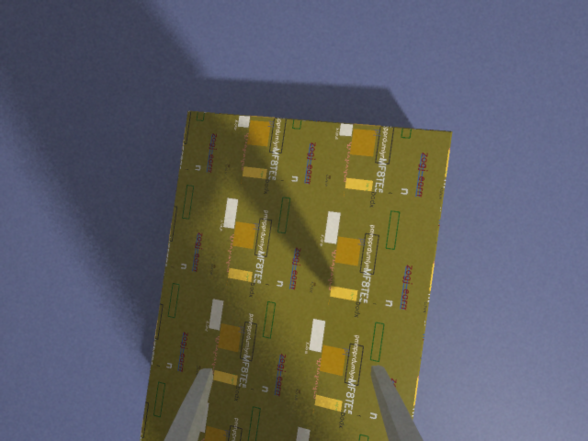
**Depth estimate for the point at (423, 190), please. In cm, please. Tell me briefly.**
Measured from the camera, the point at (423, 190) is 14.9 centimetres away.

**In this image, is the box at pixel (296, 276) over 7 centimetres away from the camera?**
yes

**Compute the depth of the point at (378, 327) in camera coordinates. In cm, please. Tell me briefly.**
From the lens, the point at (378, 327) is about 15.0 centimetres away.

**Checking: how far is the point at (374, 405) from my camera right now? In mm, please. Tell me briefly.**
From where the picture was taken, the point at (374, 405) is about 149 millimetres away.

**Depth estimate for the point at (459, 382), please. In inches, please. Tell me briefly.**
The camera is separated from the point at (459, 382) by 7.2 inches.

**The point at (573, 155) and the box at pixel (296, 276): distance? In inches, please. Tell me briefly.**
The point at (573, 155) and the box at pixel (296, 276) are 6.7 inches apart.

